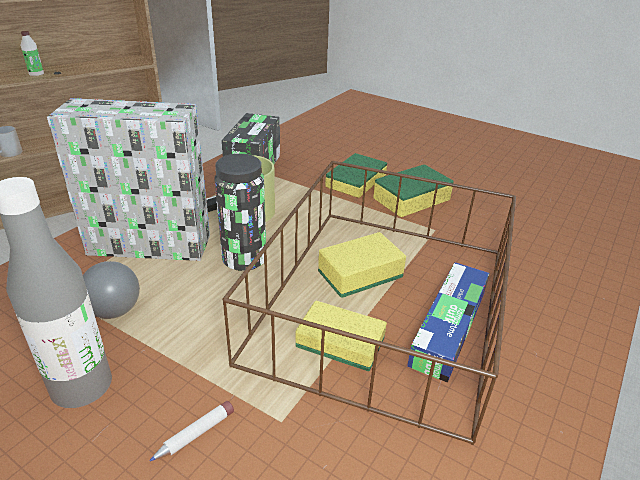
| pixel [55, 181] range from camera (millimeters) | 2604 |
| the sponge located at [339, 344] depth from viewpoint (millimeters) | 553 |
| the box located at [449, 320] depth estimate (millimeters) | 574 |
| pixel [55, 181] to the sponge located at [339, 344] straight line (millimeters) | 2491 |
